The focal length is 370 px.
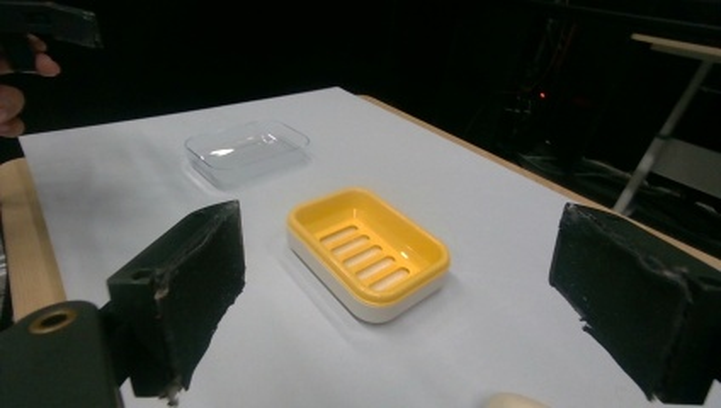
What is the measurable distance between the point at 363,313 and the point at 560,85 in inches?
75.86

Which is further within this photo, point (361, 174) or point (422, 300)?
point (361, 174)

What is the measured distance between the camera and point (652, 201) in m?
1.813

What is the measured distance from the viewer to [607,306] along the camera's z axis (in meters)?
0.075

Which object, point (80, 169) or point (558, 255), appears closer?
point (558, 255)

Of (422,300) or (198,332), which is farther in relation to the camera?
(422,300)

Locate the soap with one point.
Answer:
(509, 400)

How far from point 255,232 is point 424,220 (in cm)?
17.5

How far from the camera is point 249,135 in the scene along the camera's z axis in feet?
1.725

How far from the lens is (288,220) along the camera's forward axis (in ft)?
1.055

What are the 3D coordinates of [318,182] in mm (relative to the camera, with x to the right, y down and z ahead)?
(-49, -25, 442)

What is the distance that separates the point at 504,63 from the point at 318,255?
5.832 ft

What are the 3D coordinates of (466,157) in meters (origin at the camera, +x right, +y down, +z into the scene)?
(0.156, -0.067, 0.538)

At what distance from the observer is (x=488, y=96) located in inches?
73.41

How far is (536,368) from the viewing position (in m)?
0.263

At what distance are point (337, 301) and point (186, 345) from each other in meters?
0.240

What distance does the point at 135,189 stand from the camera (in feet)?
1.291

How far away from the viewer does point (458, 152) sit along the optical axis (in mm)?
551
